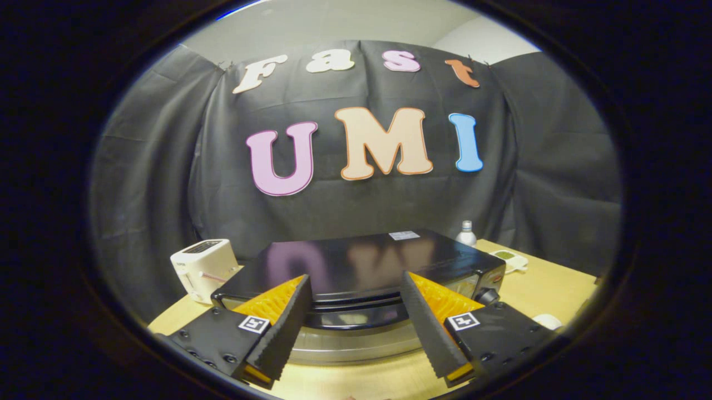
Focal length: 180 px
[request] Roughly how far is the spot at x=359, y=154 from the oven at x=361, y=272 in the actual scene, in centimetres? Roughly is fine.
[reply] 54 cm.
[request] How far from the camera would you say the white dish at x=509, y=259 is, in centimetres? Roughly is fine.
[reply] 40 cm.
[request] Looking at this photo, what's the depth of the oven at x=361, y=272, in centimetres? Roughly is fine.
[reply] 20 cm.
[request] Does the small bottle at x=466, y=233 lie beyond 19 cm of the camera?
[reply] Yes.
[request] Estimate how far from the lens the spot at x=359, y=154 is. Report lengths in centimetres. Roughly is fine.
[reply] 64 cm.
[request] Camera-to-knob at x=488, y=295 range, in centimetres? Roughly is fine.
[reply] 15 cm.
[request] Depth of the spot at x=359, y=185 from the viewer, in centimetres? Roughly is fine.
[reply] 65 cm.
